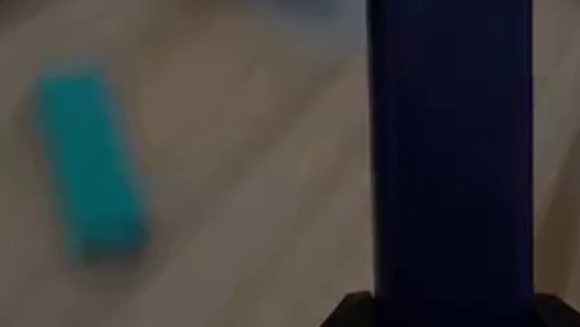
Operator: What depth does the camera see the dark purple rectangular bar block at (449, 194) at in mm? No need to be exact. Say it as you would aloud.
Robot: Eighty-nine millimetres.
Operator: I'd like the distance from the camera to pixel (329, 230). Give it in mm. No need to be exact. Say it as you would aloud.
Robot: Two hundred fifty-three millimetres.
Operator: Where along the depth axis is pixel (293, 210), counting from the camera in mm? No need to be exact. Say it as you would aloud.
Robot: Two hundred fifty-five millimetres.
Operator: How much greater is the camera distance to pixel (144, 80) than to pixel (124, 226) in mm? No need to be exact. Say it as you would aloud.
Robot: Sixty millimetres.
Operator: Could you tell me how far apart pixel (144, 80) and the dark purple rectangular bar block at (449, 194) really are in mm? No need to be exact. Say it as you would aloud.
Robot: Two hundred fifteen millimetres.
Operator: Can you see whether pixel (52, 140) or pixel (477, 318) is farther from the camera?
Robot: Pixel (52, 140).
